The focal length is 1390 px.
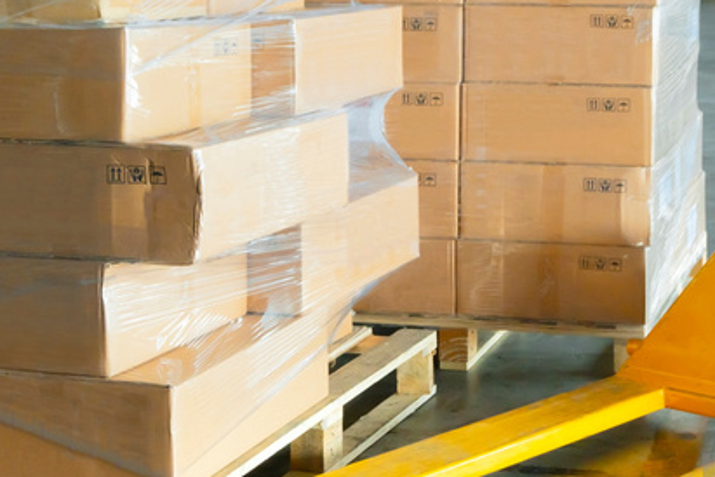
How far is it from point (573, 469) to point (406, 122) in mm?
1193

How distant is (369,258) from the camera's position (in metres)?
3.43

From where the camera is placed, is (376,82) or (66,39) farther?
(376,82)

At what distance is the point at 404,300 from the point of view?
4114mm

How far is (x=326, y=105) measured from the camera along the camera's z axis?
3.14 meters

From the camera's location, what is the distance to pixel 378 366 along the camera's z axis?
3576 millimetres

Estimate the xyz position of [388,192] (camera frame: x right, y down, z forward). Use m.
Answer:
(0.08, -0.12, 3.52)

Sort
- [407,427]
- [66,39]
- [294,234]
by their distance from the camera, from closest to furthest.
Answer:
[66,39] < [294,234] < [407,427]

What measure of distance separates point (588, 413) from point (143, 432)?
3.64 feet

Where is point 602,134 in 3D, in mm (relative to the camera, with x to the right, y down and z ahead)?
(687, -290, 3855)

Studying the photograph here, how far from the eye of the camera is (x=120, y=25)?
251cm

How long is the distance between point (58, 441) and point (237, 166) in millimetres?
621

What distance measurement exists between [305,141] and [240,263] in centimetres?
30

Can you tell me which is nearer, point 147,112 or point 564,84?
point 147,112

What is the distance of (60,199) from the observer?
2.57 metres

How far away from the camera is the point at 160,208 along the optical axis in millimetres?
2506

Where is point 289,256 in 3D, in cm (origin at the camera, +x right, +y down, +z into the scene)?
(-15, 4, 304)

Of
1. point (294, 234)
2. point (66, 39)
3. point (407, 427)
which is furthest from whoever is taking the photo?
point (407, 427)

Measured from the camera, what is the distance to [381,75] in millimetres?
3465

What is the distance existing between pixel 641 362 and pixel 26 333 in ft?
5.16

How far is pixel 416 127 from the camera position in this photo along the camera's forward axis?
13.1 ft

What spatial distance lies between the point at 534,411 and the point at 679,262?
1514 millimetres

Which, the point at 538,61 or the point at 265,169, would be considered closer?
the point at 265,169
